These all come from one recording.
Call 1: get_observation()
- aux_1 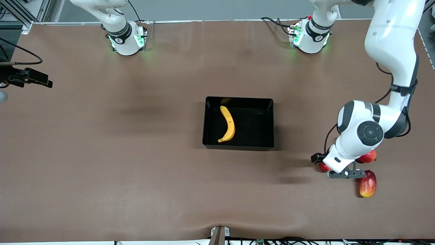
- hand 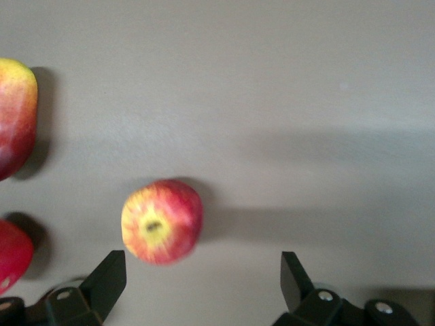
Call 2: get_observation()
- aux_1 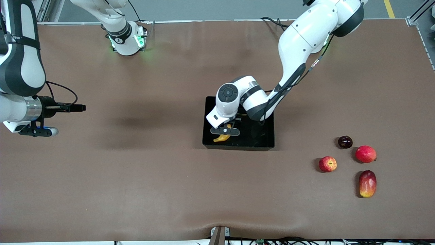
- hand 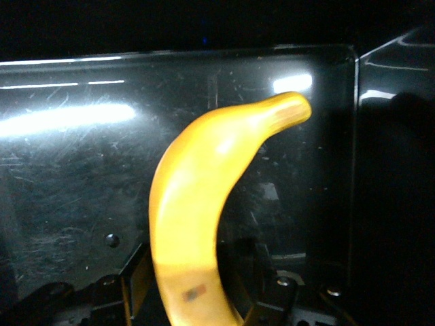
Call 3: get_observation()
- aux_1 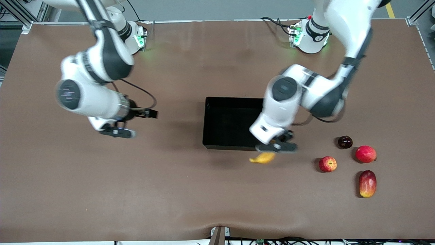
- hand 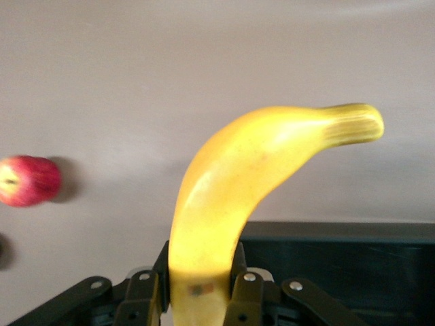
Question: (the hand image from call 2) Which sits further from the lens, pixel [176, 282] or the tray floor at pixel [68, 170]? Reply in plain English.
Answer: The tray floor at pixel [68, 170], I'd say.

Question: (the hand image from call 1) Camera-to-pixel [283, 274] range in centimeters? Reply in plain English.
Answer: Pixel [283, 274] sits about 14.3 centimetres away.

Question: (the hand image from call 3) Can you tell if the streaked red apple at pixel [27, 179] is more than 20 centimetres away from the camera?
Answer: Yes.

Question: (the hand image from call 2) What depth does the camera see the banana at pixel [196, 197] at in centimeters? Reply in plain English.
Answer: That's 12.9 centimetres.

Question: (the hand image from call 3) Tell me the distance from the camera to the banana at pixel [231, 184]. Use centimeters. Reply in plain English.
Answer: I'd say 11.6 centimetres.

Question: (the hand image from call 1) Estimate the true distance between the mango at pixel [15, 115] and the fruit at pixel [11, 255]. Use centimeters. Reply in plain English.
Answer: Approximately 13.1 centimetres.

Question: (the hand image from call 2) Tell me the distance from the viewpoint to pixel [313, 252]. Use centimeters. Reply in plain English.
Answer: Pixel [313, 252] sits about 16.3 centimetres away.

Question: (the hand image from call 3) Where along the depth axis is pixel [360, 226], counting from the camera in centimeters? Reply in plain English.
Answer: It's 33.4 centimetres away.

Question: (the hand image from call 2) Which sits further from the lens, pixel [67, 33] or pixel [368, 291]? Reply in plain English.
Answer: Pixel [368, 291], it's more distant.

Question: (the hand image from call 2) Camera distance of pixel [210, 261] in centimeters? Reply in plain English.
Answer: It's roughly 13.9 centimetres from the lens.

